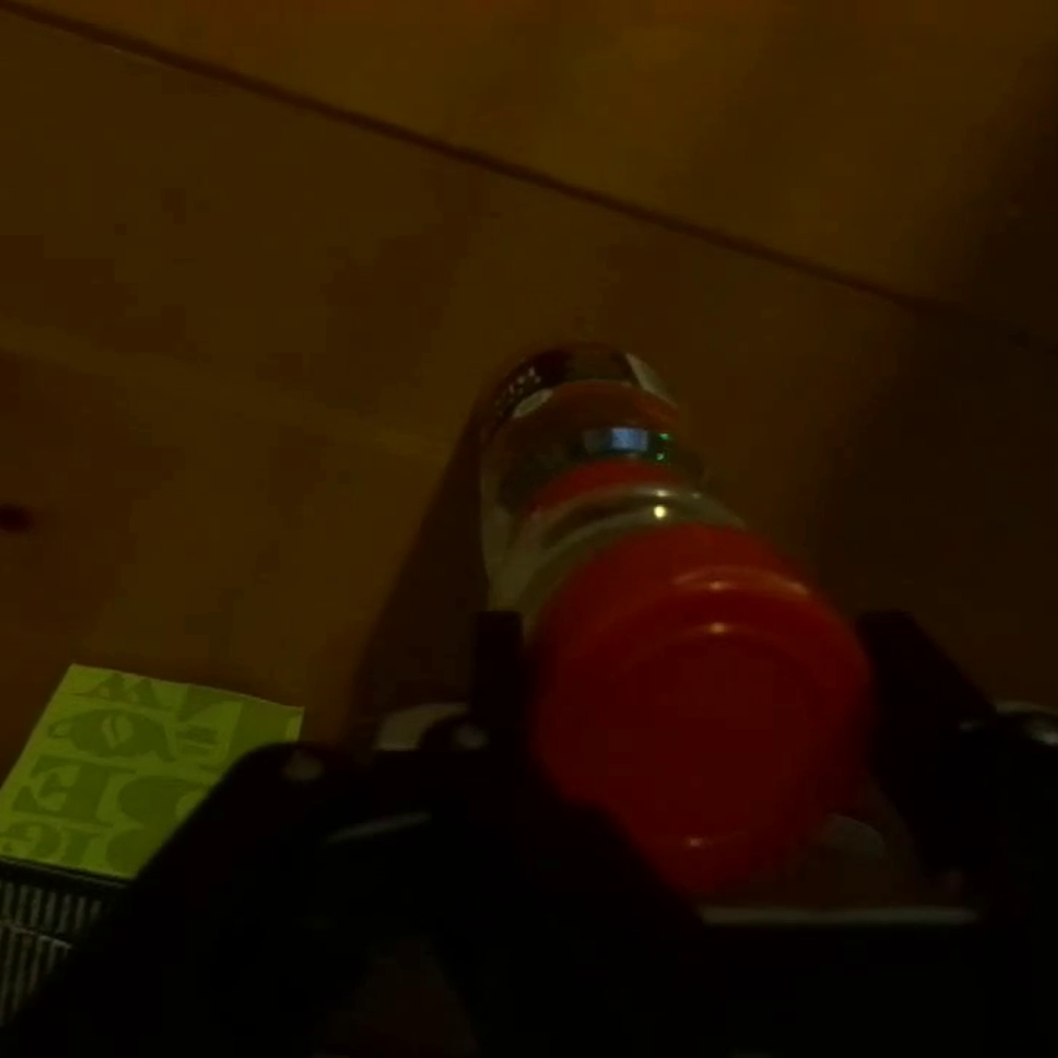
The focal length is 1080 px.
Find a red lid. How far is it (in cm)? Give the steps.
Pixel: (703, 670)
Edges: (572, 575), (819, 822)
Size in pixels = sqrt((819 - 572)^2 + (822 - 575)^2) = 349 px
Physical size ≈ 5.1 cm
Depth = focal length * physical size / size in pixels = 1080 * 5.1 / 349 = 15.8 cm
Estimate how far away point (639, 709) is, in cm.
15.0
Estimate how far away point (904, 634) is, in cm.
15.4
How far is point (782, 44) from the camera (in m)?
0.253
